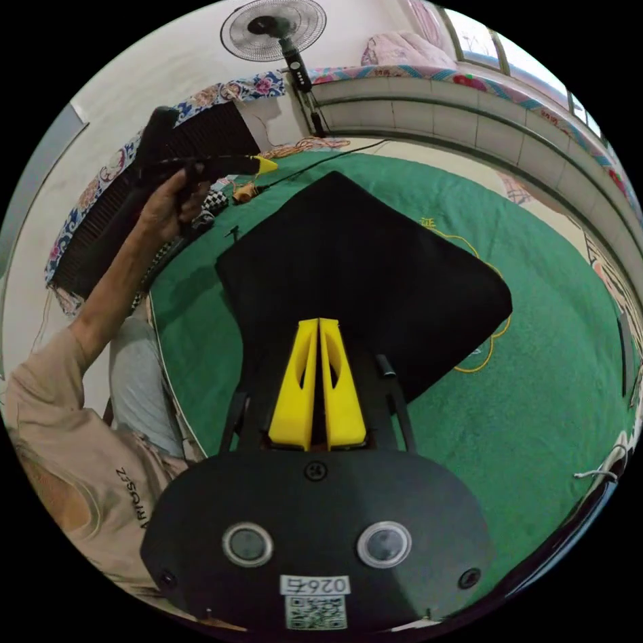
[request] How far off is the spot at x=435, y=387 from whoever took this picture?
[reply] About 9.4 in.
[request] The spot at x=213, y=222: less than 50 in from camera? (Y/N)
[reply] Y
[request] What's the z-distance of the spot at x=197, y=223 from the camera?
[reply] That's 23.6 in.
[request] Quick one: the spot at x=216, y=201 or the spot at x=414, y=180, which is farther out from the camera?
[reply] That's the spot at x=216, y=201.
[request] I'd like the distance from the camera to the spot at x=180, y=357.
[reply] Estimated at 15.2 in.
